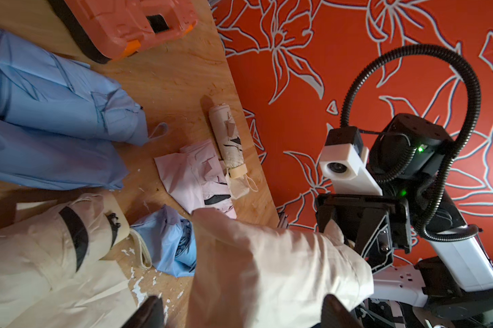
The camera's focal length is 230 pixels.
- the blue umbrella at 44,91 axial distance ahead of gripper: 15 cm.
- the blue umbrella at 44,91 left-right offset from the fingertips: 17 cm to the left.
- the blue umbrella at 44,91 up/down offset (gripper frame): 6 cm up.
